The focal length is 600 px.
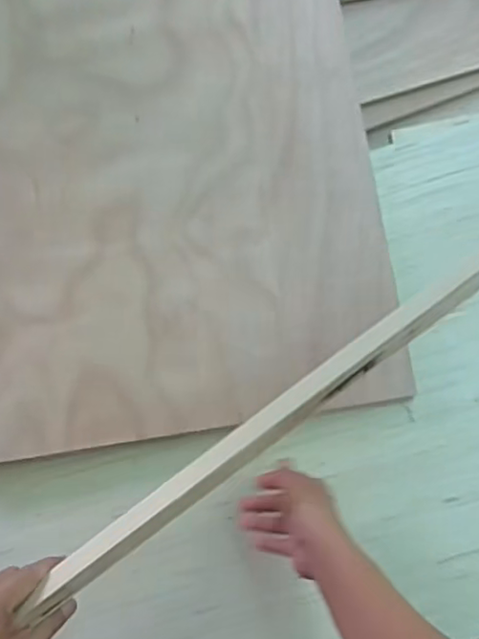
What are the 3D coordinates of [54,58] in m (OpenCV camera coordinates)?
(-0.241, -0.335, 0.797)

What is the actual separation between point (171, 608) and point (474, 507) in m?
0.387

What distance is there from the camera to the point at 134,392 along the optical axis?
2.374ft

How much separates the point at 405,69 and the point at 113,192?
424 mm

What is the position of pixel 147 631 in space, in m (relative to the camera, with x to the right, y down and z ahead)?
(-0.114, 0.386, 0.707)

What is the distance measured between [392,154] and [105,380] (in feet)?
1.504

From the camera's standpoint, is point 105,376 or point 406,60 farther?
point 406,60

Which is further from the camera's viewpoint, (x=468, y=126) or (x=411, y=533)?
(x=468, y=126)

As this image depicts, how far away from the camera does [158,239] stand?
0.751 m

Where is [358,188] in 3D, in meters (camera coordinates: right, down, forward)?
(0.144, -0.158, 0.759)

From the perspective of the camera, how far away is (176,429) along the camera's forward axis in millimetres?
714

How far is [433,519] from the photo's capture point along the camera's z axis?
2.334 feet

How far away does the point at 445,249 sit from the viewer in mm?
756

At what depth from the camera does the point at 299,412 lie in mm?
556

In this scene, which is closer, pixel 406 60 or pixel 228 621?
pixel 228 621

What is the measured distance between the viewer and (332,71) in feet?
2.587

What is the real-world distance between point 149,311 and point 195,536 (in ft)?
0.931

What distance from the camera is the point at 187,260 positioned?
747mm

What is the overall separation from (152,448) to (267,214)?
12.78 inches

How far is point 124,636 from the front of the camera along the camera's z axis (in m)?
0.703

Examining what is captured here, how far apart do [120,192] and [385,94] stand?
374mm
